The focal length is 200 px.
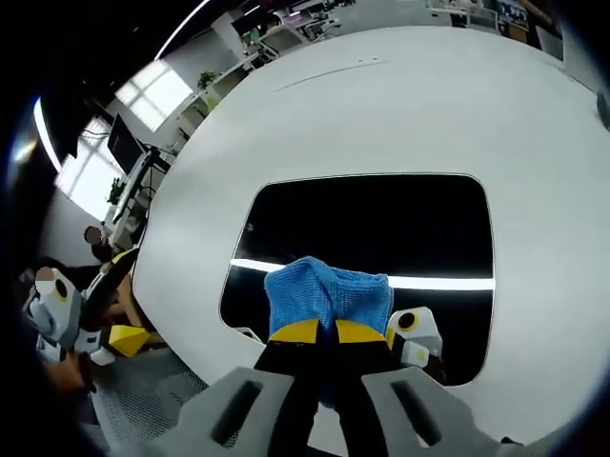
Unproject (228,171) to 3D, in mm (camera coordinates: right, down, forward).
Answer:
(-145, -99, 296)

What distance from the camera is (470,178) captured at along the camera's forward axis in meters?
0.125

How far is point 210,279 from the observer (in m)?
0.205

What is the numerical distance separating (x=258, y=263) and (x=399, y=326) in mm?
131

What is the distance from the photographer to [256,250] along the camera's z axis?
0.614ft

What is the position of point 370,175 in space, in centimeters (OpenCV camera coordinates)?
(4.8, -5.0, 16.9)

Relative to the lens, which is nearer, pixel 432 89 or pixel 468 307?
pixel 468 307

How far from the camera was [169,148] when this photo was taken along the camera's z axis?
3.391 metres

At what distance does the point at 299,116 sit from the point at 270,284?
0.266 metres

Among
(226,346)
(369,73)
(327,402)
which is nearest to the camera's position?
(327,402)

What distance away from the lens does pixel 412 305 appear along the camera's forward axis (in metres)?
0.110

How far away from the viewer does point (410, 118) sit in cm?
18.5

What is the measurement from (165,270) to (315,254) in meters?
0.285

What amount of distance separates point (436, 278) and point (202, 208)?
0.321 m

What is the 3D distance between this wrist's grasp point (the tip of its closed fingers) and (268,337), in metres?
0.060

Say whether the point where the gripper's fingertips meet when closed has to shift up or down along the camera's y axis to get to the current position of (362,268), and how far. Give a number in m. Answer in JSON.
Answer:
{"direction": "up", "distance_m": 0.030}

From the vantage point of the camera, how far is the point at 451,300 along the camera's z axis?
0.100m

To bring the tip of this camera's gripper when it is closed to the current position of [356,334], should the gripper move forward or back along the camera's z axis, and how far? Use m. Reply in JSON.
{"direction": "back", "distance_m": 0.039}

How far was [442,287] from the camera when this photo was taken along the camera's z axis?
0.106 metres

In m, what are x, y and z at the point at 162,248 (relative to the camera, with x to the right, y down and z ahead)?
(-0.300, 0.033, 0.305)

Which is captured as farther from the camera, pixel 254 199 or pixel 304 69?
pixel 304 69

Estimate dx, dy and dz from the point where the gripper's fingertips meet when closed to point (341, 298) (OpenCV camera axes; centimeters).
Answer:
(0.2, -1.9, -2.4)

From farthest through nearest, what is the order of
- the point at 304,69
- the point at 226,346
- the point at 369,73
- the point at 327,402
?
the point at 304,69
the point at 369,73
the point at 226,346
the point at 327,402

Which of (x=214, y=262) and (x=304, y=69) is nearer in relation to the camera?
(x=214, y=262)

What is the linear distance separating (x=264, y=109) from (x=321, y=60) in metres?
0.273

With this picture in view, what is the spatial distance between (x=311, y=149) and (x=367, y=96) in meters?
0.129

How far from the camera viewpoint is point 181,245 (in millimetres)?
270
